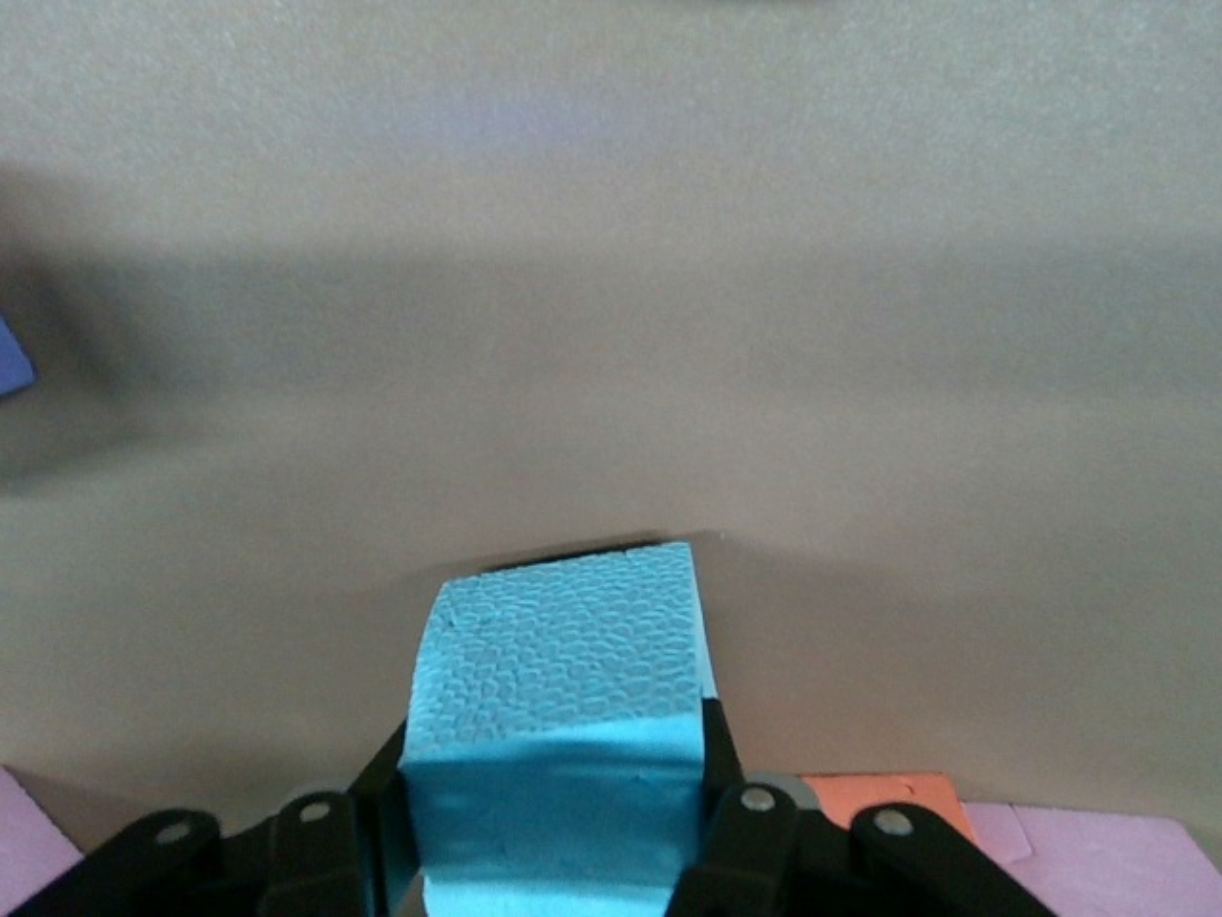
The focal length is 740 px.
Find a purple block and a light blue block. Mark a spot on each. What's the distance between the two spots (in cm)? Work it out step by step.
Purple block: pixel (1093, 864), depth ≈ 19.5 cm
Light blue block: pixel (554, 765), depth ≈ 12.4 cm
Offset in the image plane ≈ 14.9 cm
Depth offset = 19.5 - 12.4 = 7.1 cm
Distance = √(offset in the image plane² + depth offset²) = √(14.9² + 7.1²) = 16.5 cm
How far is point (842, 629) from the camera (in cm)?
19.2
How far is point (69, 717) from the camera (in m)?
0.21
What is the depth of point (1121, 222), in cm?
15.3
